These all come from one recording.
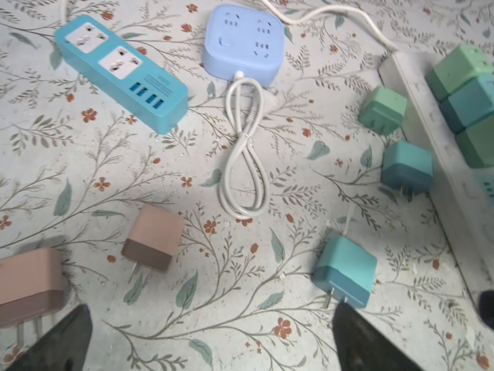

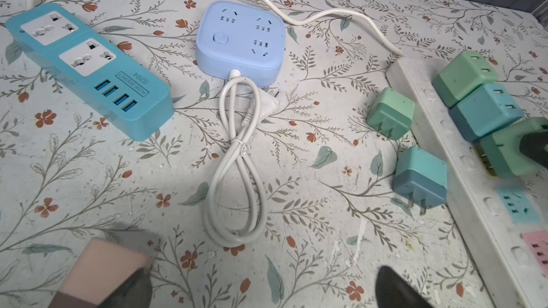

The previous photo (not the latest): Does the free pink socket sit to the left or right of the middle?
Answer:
left
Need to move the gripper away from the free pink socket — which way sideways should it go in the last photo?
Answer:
left
